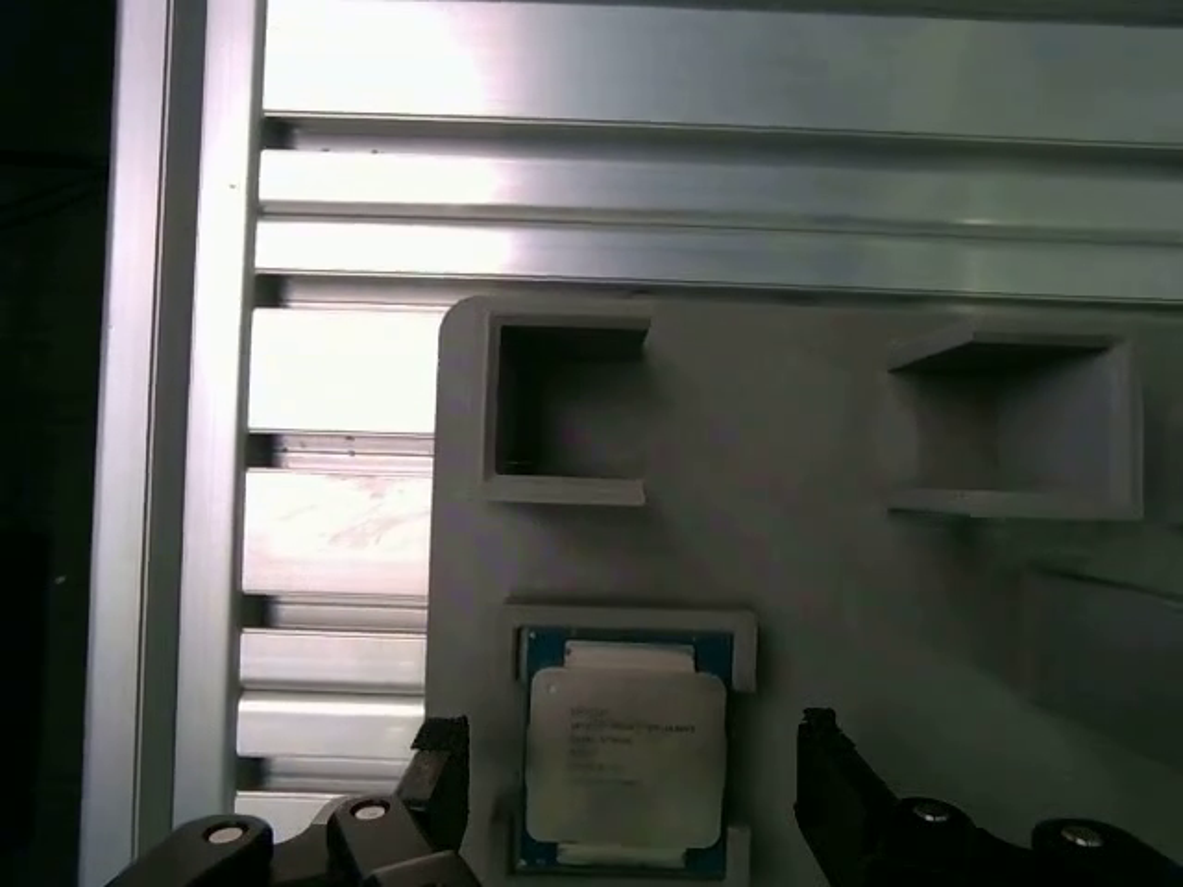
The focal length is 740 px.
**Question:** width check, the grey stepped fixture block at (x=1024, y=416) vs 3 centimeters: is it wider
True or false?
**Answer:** True.

